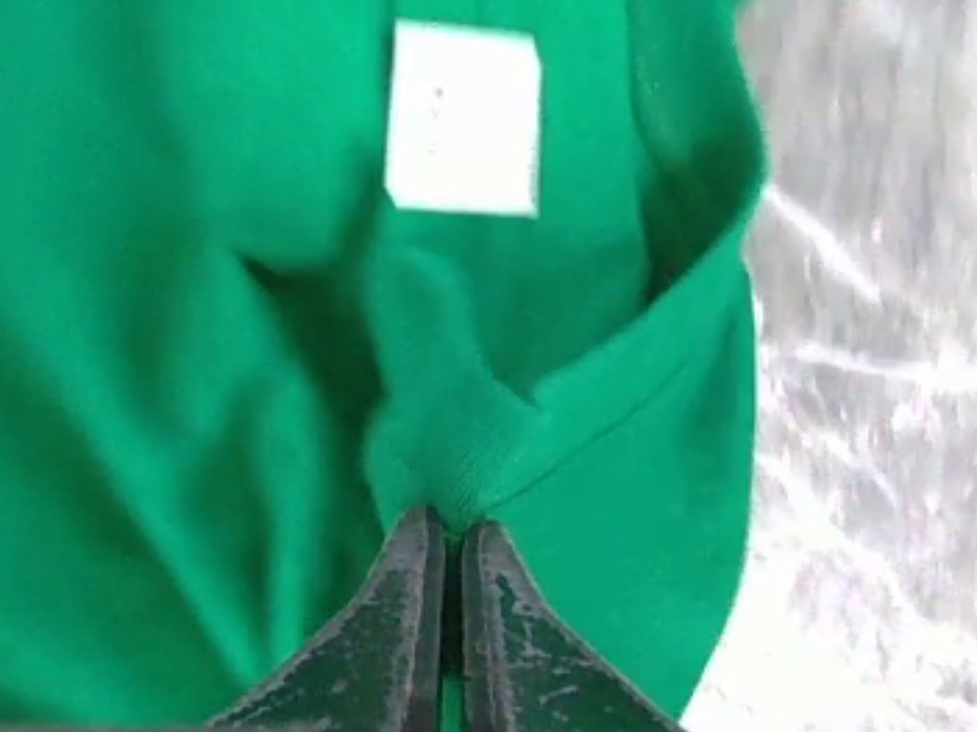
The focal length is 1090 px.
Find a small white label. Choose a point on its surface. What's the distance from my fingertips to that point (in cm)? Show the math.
Where the fingertips would meet: at (476, 540), depth ~ 14.9 cm
Small white label: at (460, 157), depth ~ 21.0 cm
Forward = object depth - fingertip depth = 21.0 - 14.9 = 6.1 cm
Right of the fingertips ~ -0.3 cm
Down from the fingertips ~ -6.6 cm
Distance = sqrt(forward**2 + right**2 + down**2) = sqrt(6.1**2 + (-0.3)**2 + (-6.6)**2) = 9.0 cm
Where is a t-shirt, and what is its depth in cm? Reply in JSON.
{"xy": [196, 360], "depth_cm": 19.2}
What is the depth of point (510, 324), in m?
0.220
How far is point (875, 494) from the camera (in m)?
0.270
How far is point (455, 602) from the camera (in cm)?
11.6
